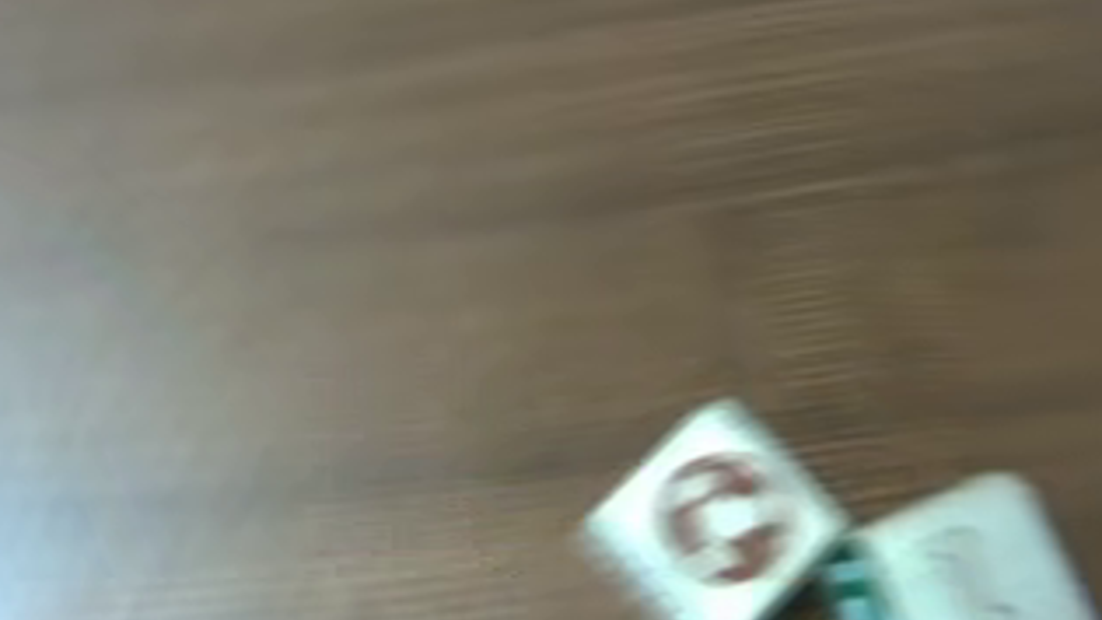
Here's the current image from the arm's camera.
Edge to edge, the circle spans 0.021 metres.
